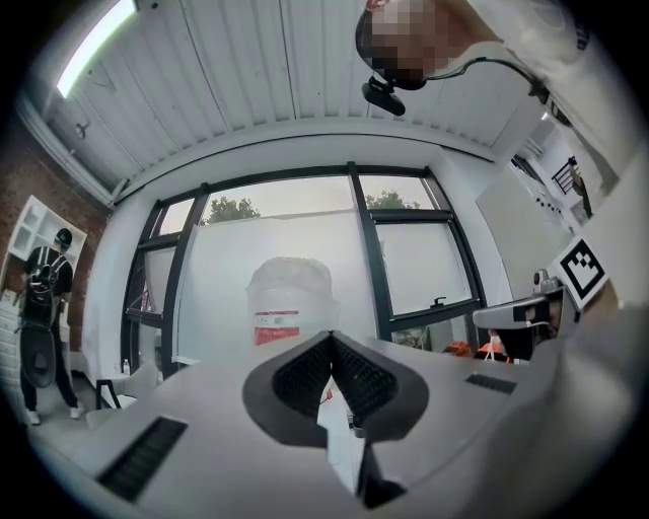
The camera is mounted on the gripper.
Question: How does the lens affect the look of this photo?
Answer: It gives a strong fisheye distortion, with curved lines and dark corners.

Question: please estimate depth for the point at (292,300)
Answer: ~39.6 centimeters.

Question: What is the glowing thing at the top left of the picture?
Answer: A long ceiling light

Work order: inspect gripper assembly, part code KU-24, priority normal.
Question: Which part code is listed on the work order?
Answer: KU-24

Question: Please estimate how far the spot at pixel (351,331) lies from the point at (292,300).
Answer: ~69.0 centimeters.

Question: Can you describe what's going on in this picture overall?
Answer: This is a wide fisheye view of a bright room with a pale surface in the foreground, a dark gripper at the bottom and black-framed windows behind. A person in a white top wearing a headset leans in at the upper right, while someone in dark clothes and a cap stands at the left near white shelves and a brick wall.

